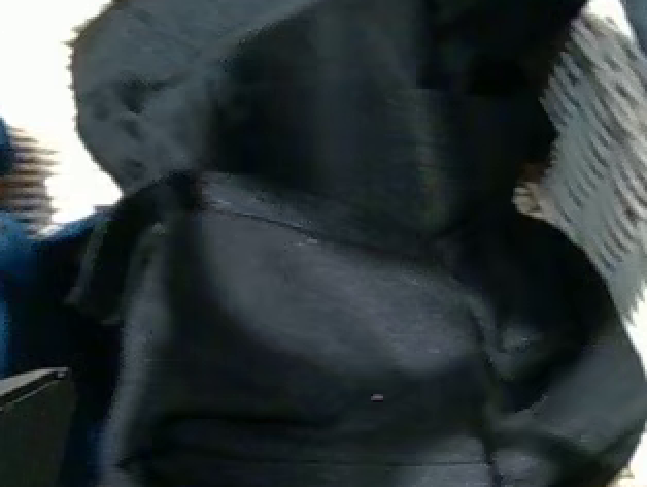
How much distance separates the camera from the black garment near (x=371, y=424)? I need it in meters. It's about 0.196 m away.
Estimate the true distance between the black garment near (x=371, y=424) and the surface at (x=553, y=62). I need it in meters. Roughly 0.134 m.
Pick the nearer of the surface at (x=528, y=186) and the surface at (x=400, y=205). The surface at (x=400, y=205) is in front.
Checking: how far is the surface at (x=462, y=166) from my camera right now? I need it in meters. I'd estimate 0.235 m.
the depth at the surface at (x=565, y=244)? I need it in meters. The depth is 0.242 m.
